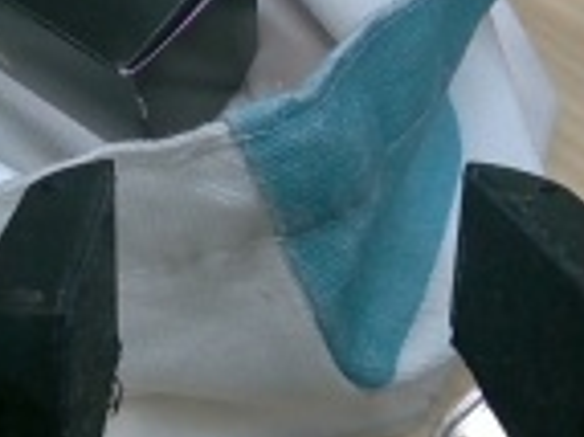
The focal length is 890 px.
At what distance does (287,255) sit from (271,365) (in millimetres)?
25

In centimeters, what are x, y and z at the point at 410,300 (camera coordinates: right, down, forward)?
(2.0, 1.4, 15.7)

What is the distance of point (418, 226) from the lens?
161 mm

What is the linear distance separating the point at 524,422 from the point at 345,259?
0.173 ft

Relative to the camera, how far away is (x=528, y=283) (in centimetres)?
8.7

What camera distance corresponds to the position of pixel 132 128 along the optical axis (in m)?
0.208

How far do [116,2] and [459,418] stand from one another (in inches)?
4.88

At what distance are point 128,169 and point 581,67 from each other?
185 mm

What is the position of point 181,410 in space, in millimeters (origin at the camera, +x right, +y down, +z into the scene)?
(-22, 37, 172)

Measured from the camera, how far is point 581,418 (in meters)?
0.077

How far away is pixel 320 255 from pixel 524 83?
0.368 feet

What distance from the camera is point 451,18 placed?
0.493 feet

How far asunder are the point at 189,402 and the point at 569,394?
0.102 metres

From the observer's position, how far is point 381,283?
15.1 centimetres

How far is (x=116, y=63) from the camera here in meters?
0.185

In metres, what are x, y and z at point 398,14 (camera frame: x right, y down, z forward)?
(0.016, -0.031, 0.136)

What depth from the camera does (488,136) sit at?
0.603 feet

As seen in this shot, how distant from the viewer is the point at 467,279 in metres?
0.102
